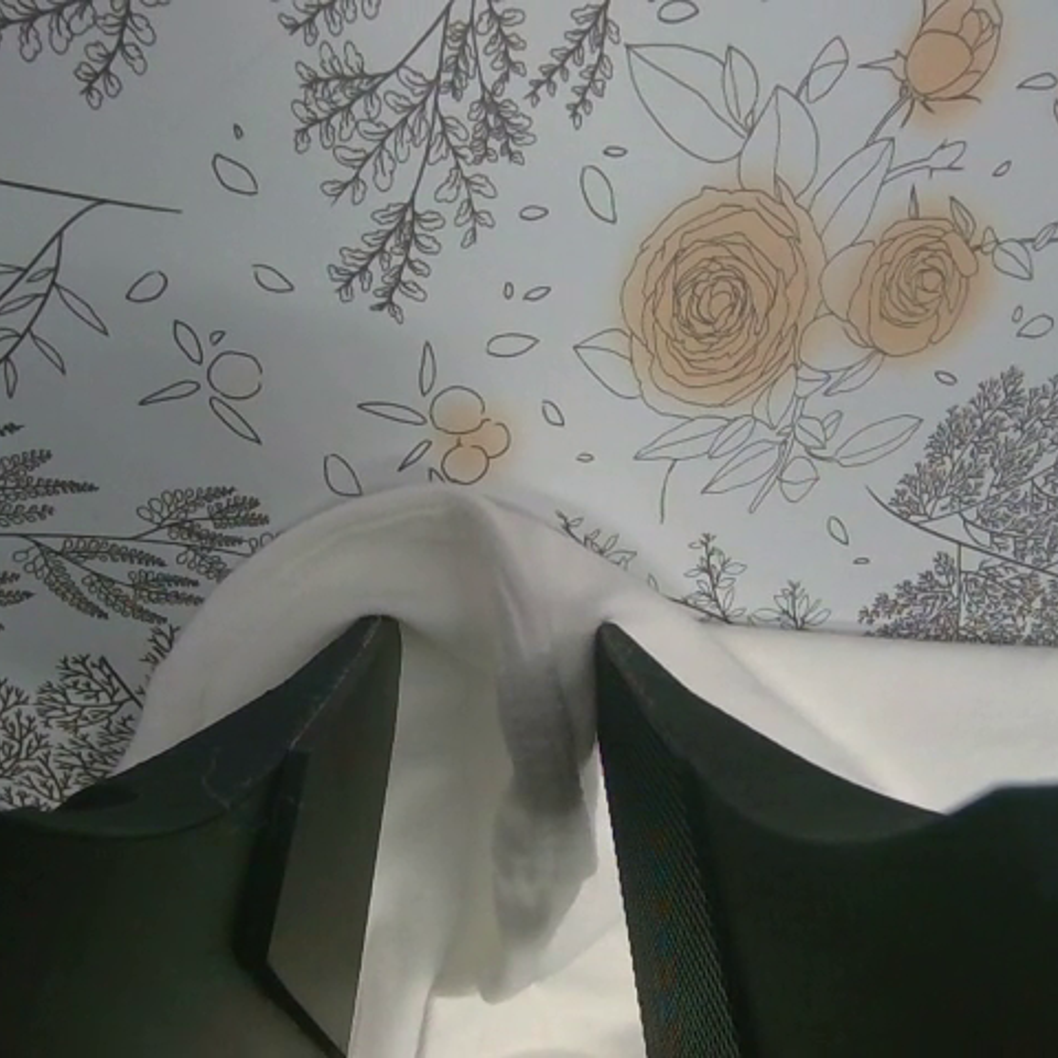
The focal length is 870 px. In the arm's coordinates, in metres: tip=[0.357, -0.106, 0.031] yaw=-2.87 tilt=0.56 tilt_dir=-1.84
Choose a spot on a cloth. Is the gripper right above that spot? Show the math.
Cloth: pixel (497, 935)
Spot straight below the gripper: (465, 603)
Offset right in the image ≈ 0.006 m
Offset up in the image ≈ -0.085 m
Image right, in the arm's axes = (cos(yaw), sin(yaw)) = (cos(-2.87), sin(-2.87)) = (-0.963, -0.268)
Image up, in the arm's axes = (-sin(yaw), cos(yaw)) = (0.268, -0.963)
Move = offset right * image right + offset up * image up = 0.006 * (-0.963, -0.268) + (-0.085) * (0.268, -0.963) = (-0.029, 0.080) m
Goal = tip + move = (0.357, -0.106) + (-0.029, 0.080) = (0.328, -0.026) m
Length of the move = sqrt((-0.029)^2 + 0.080^2) = 0.085 m
Lined up (within 0.02 m)? 0.085 >= 0.02, so no
